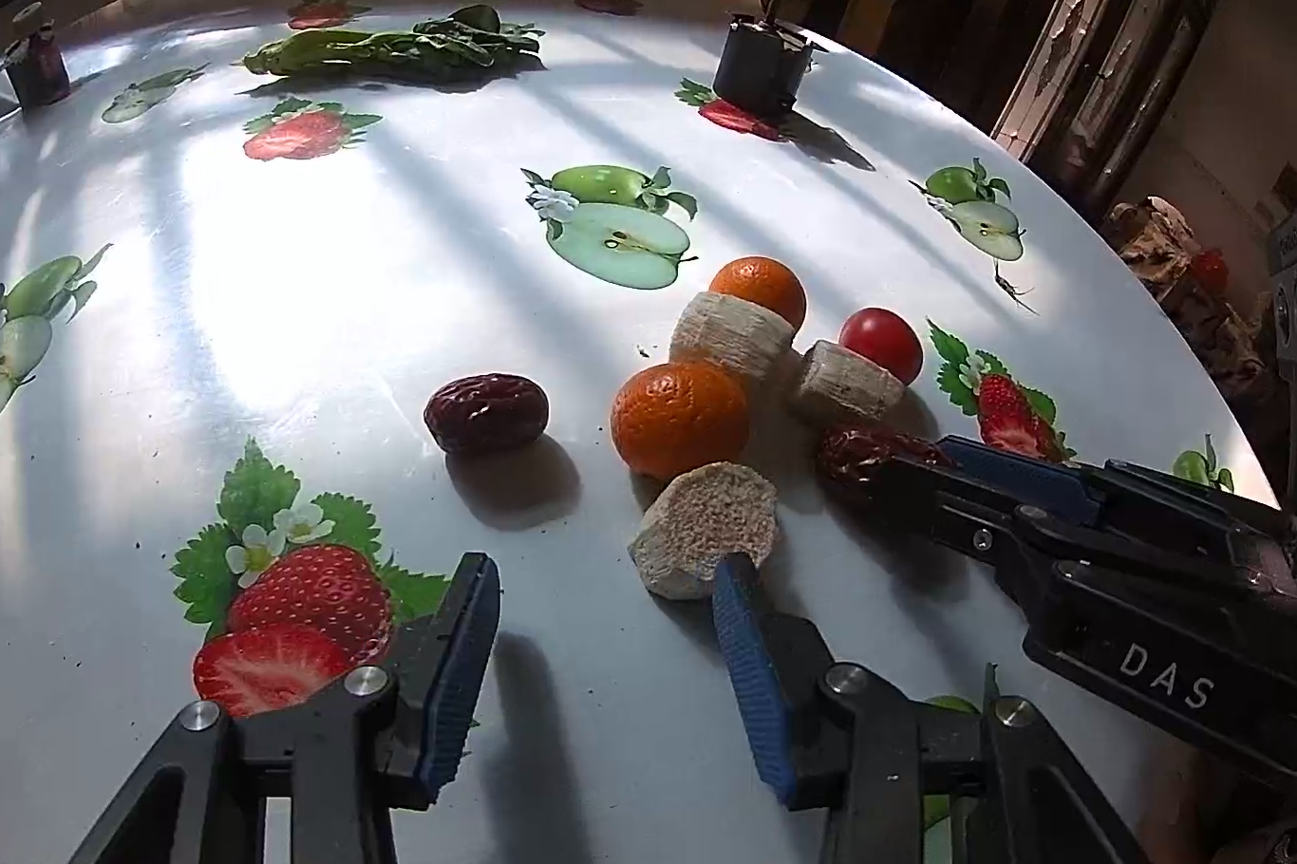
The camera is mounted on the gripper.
> teleop here, will the dark round fruit at (x=479, y=414) fit between the pads at 4 cm open? True or false?
True.
> Longest visible extent of the dark round fruit at (x=479, y=414)?
3.2 cm.
> What distance separates the dark round fruit at (x=479, y=414) from the camera?
14.3 cm.
